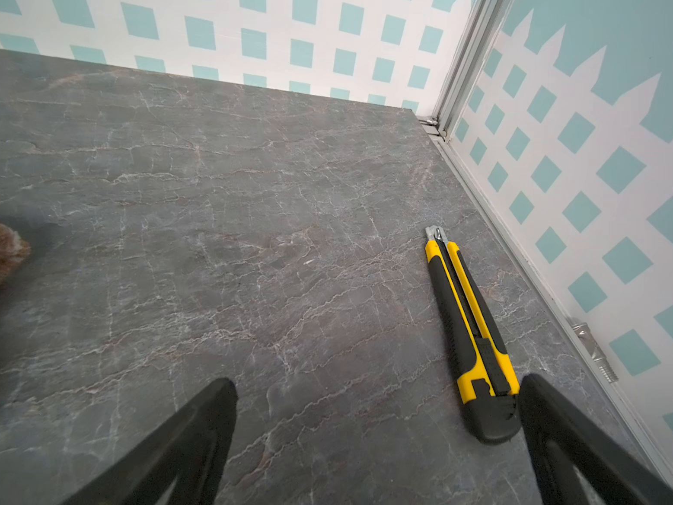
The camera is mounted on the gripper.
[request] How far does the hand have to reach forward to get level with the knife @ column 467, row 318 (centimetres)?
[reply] 10.4cm
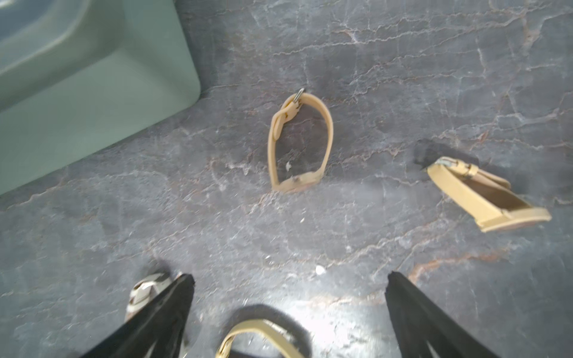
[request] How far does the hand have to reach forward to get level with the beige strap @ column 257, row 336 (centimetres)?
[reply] 3.3cm
